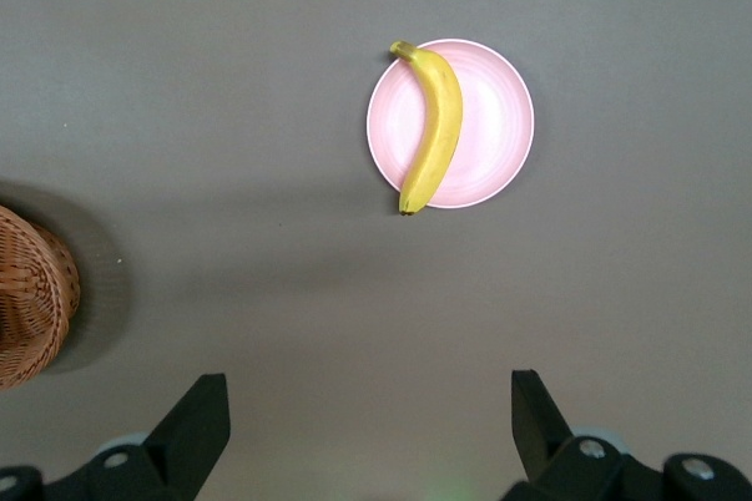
Operator: Test item: indicate whether the banana at (439, 82) is located left or right of the gripper.
Robot: right
Operator: What distance is the banana at (439, 82) from the camera at? (Unit: cm)
Robot: 53.5
